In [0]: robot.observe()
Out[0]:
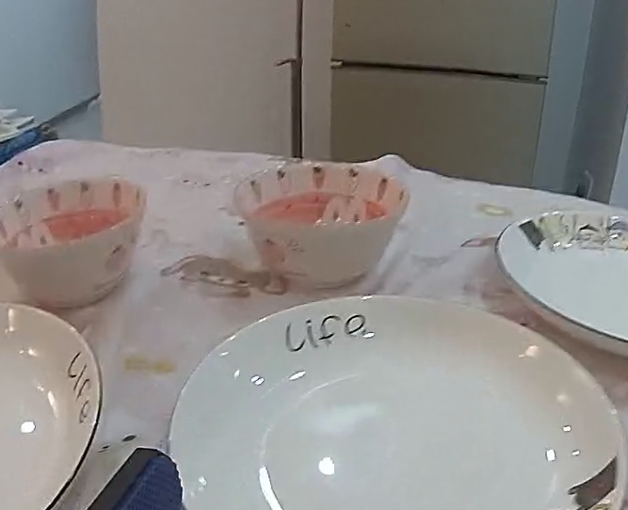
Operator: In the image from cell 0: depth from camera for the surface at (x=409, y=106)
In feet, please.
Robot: 4.4 feet.
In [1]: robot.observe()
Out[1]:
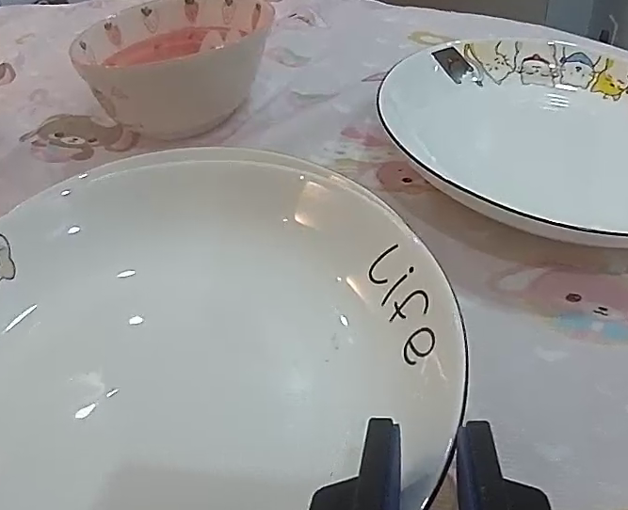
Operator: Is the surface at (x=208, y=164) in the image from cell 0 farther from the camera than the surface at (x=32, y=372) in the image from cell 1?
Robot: Yes.
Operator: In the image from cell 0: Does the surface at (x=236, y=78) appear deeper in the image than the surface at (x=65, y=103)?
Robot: No.
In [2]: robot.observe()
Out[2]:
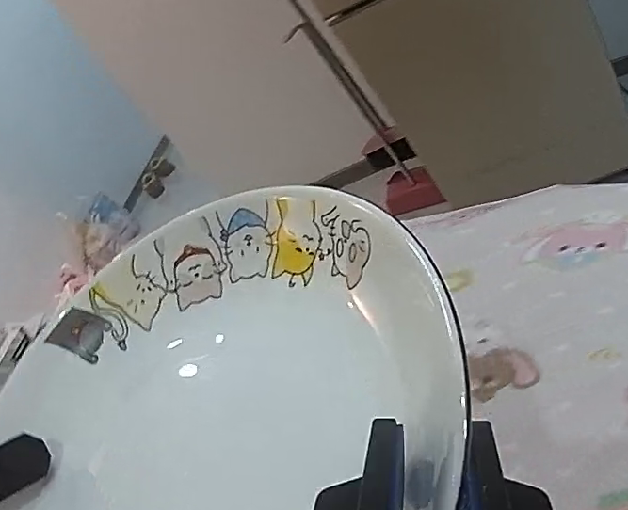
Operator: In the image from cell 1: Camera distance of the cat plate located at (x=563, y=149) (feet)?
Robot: 1.0 feet.
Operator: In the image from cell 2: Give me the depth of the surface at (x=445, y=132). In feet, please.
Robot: 4.3 feet.
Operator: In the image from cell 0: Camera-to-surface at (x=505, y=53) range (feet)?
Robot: 4.1 feet.
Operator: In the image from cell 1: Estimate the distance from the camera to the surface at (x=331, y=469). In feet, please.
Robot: 0.5 feet.
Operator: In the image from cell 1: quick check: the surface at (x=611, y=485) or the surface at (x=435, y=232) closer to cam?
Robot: The surface at (x=611, y=485).
